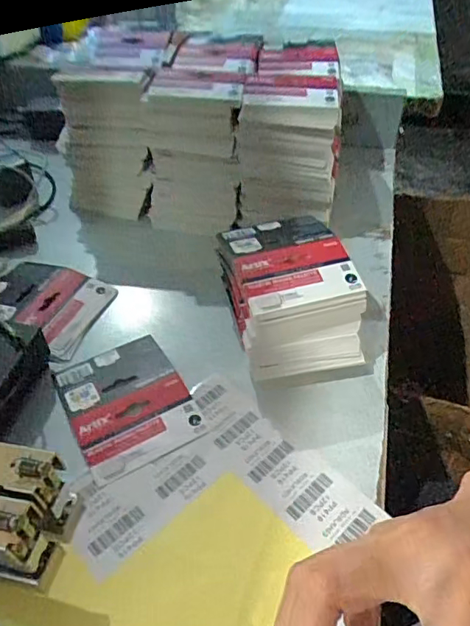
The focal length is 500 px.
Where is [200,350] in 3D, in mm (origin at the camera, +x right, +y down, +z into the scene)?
(-34, 37, 491)

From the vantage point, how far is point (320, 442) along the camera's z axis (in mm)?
416

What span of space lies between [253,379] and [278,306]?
71 millimetres

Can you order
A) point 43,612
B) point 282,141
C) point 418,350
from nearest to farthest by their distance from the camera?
point 43,612 → point 282,141 → point 418,350

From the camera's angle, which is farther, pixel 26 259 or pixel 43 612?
pixel 26 259

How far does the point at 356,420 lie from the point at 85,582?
0.794 ft

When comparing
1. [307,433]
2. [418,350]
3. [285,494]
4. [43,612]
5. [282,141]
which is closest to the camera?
[43,612]

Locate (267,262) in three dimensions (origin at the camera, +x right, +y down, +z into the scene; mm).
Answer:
(28, -45, 442)

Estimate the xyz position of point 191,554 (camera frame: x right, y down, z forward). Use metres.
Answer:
(-0.030, 0.169, 0.352)

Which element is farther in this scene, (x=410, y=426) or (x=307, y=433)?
(x=410, y=426)

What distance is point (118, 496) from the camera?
0.381 m

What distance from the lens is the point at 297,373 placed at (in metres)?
0.446

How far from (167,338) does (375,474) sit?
0.229m

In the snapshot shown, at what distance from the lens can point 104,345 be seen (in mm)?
488

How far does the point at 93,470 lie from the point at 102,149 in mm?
383

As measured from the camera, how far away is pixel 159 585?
0.337 m

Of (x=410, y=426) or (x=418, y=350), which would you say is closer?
(x=410, y=426)

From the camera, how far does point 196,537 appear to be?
36.1 cm

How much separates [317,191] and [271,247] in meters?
0.131

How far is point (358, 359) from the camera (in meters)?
0.452

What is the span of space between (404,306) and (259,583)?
0.717 m

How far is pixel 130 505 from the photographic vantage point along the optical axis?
0.376 meters

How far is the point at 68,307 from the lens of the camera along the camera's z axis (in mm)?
516
